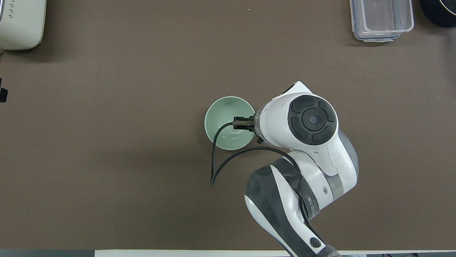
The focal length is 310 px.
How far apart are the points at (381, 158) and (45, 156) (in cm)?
91.1
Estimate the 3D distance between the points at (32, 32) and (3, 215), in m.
0.487
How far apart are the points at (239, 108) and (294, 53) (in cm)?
22.5
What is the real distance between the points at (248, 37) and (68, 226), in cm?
69.7
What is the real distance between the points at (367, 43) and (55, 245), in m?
0.996
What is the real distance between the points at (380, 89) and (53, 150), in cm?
90.6
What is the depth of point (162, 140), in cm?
84.6
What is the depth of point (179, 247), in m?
0.811
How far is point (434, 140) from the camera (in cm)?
84.4
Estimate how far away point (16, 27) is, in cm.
76.1
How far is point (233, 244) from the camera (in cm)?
81.4
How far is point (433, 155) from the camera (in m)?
0.841
